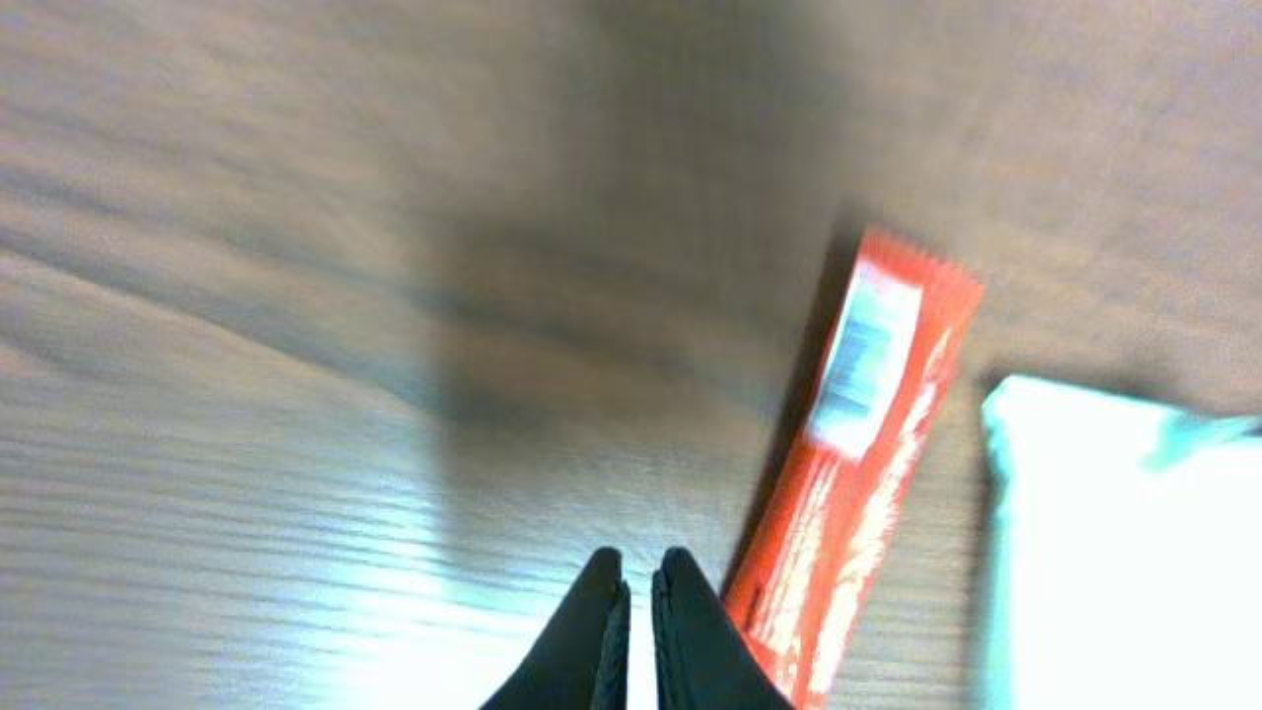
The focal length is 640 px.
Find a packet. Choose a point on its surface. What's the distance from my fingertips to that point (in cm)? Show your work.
Where the fingertips would meet: at (628, 582), depth ≈ 9.5 cm
Packet: at (795, 598), depth ≈ 13.7 cm
Forward = object depth - fingertip depth = 13.7 - 9.5 = 4.2 cm
Right of the fingertips ≈ 3.5 cm
Down from the fingertips ≈ 1.8 cm
Total distance = sqrt(forward^2 + right^2 + down^2) = sqrt(4.2^2 + 3.5^2 + 1.8^2) = 5.8 cm
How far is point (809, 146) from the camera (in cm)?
13.5
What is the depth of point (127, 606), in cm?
12.4
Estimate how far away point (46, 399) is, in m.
0.12
